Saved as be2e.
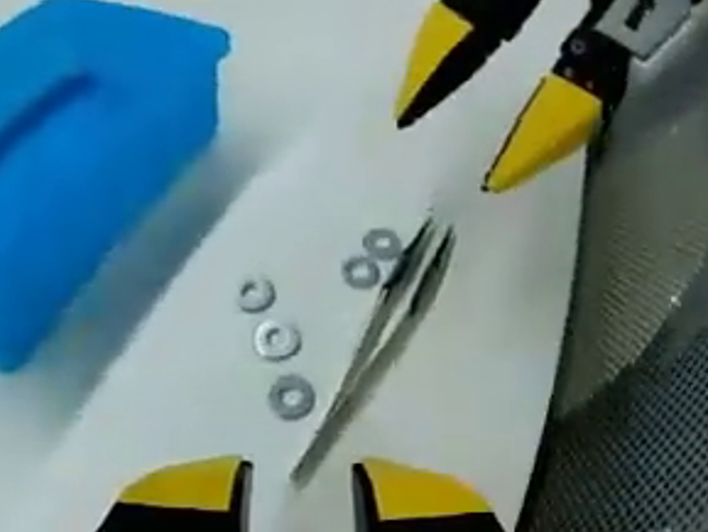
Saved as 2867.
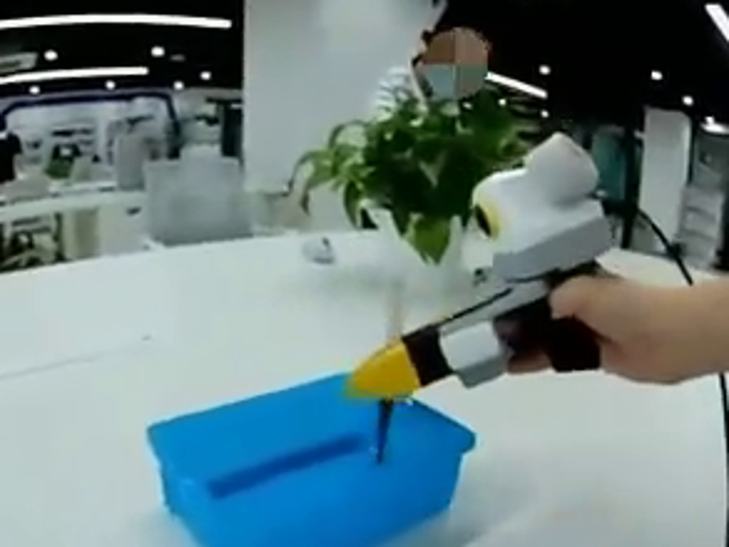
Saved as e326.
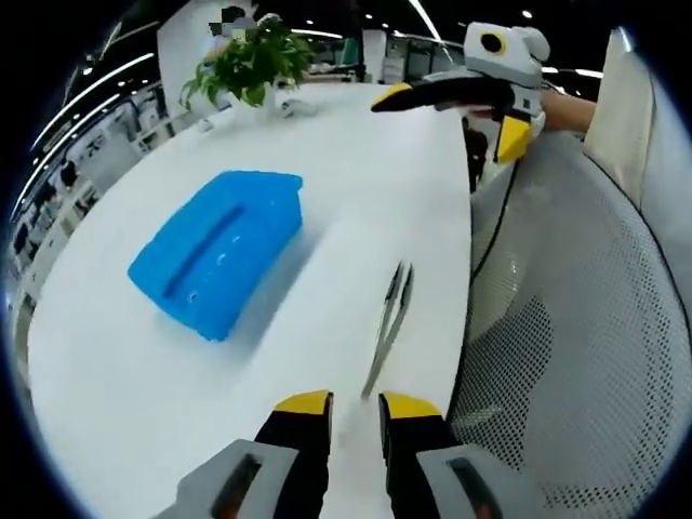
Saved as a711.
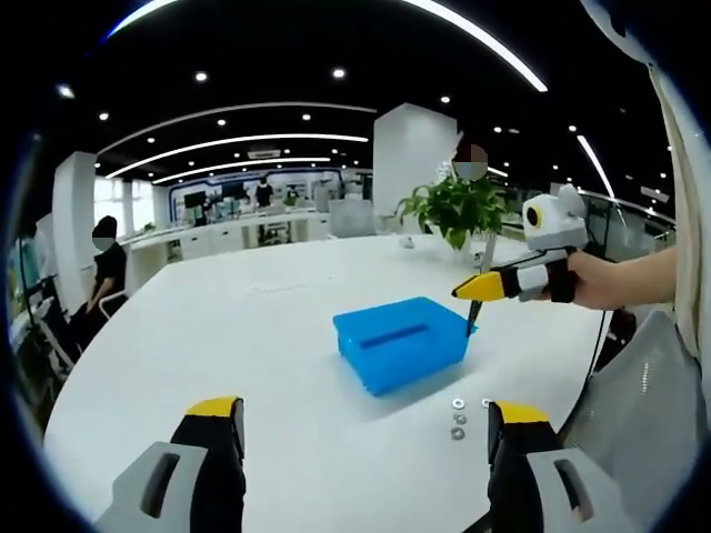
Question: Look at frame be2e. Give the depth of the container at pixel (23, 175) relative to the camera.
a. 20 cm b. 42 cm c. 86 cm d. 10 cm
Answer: a. 20 cm

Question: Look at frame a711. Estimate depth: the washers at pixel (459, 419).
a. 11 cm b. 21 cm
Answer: b. 21 cm

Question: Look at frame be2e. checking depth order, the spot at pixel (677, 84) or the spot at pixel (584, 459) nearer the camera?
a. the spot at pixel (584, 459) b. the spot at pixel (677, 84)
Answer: a. the spot at pixel (584, 459)

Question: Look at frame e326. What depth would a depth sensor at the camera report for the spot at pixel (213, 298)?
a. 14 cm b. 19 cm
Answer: a. 14 cm

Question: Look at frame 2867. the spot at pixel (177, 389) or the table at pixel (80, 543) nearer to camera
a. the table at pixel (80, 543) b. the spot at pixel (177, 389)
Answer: a. the table at pixel (80, 543)

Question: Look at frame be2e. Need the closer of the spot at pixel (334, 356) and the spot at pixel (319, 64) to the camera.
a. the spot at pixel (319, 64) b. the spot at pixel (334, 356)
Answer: b. the spot at pixel (334, 356)

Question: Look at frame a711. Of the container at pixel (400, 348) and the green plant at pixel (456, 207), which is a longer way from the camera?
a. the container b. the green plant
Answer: b. the green plant

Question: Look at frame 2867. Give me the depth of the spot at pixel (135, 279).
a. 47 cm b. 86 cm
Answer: b. 86 cm

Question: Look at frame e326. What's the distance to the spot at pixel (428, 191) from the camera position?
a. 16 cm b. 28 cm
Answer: b. 28 cm

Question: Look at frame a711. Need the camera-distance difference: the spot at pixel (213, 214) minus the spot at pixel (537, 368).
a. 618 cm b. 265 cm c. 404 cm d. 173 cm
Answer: c. 404 cm

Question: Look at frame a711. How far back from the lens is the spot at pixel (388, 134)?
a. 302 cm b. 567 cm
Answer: a. 302 cm

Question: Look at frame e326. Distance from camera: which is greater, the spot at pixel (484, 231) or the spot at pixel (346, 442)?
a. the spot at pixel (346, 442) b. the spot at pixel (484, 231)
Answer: b. the spot at pixel (484, 231)

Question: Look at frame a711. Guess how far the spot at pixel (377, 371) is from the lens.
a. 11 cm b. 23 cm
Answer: b. 23 cm

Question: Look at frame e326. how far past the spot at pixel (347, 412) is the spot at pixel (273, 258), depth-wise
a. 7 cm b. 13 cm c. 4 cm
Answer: a. 7 cm

